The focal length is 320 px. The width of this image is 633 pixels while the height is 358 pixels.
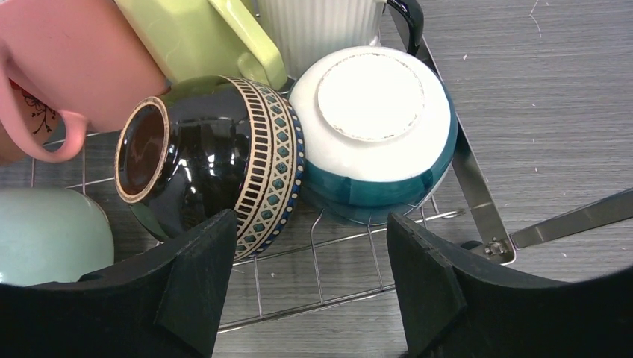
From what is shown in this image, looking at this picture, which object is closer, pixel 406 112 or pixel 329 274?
pixel 406 112

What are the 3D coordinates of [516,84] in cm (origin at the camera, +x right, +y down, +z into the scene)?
(18.7, -9.0, 29.7)

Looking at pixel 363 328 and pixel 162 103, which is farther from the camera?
pixel 363 328

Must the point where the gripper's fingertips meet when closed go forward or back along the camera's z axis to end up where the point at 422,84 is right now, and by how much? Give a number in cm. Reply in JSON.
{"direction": "forward", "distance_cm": 2.9}

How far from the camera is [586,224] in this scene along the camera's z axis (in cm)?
13.3

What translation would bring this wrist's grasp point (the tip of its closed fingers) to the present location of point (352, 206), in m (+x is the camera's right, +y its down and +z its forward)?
(0.022, -0.004, 0.028)

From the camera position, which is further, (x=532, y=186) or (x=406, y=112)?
(x=532, y=186)

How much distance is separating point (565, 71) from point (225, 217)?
339mm

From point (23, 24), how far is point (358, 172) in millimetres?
185

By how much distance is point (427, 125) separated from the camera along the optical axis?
0.169 m

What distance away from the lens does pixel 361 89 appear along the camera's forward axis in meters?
0.170

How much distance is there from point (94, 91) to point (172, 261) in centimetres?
17.6

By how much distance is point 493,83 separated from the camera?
299 millimetres

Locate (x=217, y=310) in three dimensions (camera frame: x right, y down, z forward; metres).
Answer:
(-0.037, 0.049, 0.121)

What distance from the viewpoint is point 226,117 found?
0.149 m

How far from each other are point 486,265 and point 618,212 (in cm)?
7.6

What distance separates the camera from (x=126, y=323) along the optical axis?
6.3 cm

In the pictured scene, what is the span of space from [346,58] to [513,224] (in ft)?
0.620

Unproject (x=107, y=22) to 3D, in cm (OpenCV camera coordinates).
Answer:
(-12.5, -9.5, 19.2)

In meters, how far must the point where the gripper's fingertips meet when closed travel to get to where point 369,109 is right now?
0.065

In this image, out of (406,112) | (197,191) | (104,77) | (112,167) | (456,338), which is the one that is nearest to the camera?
(456,338)

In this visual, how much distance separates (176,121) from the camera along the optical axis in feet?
0.483

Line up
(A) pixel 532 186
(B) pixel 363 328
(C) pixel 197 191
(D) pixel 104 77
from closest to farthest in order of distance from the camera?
1. (C) pixel 197 191
2. (D) pixel 104 77
3. (B) pixel 363 328
4. (A) pixel 532 186

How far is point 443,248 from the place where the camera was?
9.8cm

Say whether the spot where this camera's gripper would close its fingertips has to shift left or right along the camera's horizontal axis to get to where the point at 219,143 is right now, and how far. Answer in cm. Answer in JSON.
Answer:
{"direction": "left", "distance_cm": 4.1}

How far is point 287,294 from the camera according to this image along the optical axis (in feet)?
0.801

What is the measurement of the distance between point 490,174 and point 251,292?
0.711ft
